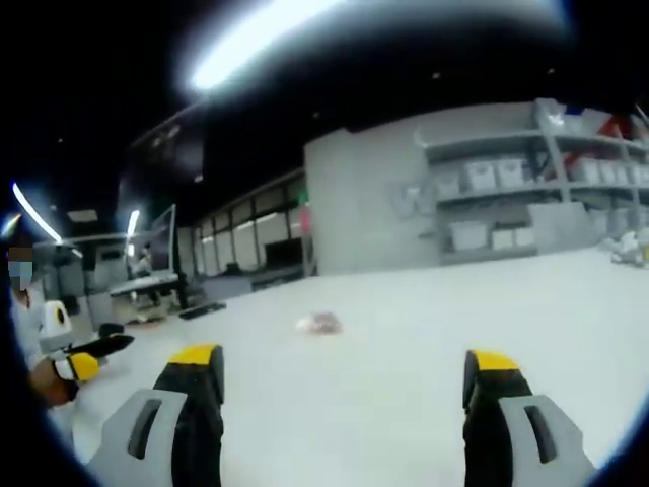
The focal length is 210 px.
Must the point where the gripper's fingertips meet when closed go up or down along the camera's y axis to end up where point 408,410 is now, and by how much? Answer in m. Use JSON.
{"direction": "down", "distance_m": 0.082}

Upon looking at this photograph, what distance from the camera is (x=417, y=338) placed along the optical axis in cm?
29.0

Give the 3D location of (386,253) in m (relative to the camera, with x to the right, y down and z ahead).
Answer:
(0.611, -0.001, 2.751)

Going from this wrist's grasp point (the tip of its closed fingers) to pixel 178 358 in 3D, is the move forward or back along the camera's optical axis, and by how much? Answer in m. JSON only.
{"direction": "back", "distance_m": 0.056}

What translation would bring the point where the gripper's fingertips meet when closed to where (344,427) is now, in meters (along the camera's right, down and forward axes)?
(-0.008, 0.089, 0.008)

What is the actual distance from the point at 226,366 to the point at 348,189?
2.709m

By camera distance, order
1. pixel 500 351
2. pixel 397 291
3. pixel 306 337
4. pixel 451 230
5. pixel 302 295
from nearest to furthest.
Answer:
pixel 500 351 → pixel 306 337 → pixel 397 291 → pixel 302 295 → pixel 451 230

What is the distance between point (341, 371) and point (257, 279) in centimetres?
223.4

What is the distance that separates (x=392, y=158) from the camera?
8.589ft

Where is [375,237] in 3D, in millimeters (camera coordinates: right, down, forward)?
(473, -202, 2805)

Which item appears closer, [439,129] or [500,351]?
[500,351]

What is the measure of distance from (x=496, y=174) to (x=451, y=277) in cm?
161.1

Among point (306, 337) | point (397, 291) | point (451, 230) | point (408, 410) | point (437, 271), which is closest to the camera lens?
point (408, 410)

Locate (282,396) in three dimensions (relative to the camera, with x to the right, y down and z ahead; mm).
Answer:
(-61, 153, 187)

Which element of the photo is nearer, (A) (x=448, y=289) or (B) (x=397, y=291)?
(A) (x=448, y=289)

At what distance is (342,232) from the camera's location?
281.9 cm

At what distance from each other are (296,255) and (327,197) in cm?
103.4

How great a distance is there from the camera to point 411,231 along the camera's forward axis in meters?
2.601

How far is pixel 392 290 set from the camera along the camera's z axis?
64.3 centimetres

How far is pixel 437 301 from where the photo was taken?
1.470ft

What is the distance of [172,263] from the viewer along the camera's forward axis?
0.545 meters

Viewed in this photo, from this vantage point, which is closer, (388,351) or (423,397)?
(423,397)

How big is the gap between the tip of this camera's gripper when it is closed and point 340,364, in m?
0.151

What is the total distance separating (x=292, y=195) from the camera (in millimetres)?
3881

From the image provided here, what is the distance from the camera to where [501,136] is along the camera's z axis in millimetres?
1475

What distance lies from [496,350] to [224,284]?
2.625 m

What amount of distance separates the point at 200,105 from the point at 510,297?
110.4cm
